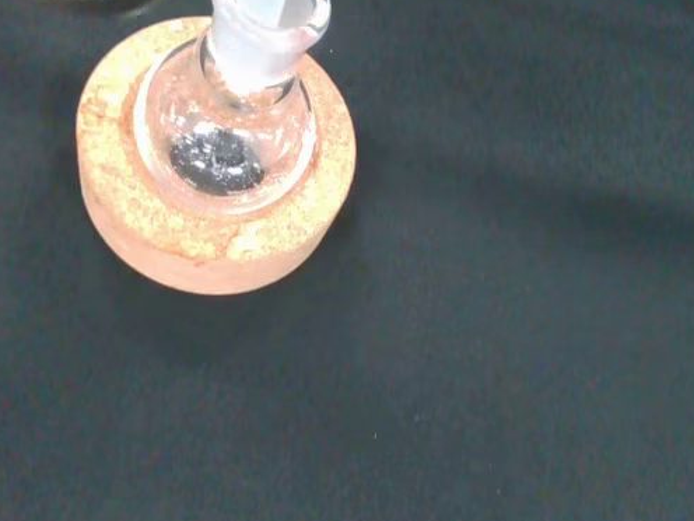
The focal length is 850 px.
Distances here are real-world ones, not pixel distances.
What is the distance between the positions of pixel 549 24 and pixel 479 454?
6.61 inches

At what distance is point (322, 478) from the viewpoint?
247 mm

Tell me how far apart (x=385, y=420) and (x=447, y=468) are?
0.077 feet

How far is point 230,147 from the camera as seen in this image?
0.231 m

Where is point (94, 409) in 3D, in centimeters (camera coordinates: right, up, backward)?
(-6.9, -4.1, -23.7)

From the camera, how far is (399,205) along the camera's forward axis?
284mm

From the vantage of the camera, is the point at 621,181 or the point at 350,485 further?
the point at 621,181

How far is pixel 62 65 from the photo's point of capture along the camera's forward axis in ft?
0.881

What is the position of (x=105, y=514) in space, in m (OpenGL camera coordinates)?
(-0.064, -0.067, -0.229)

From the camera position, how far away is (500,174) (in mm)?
299

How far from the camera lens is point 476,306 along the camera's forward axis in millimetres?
279

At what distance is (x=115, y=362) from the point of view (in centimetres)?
24.3

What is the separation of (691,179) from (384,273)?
13.0 centimetres

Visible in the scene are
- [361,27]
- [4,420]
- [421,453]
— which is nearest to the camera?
[4,420]

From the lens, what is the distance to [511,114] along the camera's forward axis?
1.013ft

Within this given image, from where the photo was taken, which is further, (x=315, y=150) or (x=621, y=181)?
(x=621, y=181)

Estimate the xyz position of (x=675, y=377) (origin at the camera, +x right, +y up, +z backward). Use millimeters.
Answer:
(111, -39, -290)

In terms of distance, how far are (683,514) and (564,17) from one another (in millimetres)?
185

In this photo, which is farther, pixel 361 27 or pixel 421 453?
pixel 361 27

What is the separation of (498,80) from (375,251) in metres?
0.086

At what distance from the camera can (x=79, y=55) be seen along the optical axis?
27.1 centimetres

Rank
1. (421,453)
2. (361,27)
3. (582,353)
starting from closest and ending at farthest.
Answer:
(421,453) < (582,353) < (361,27)
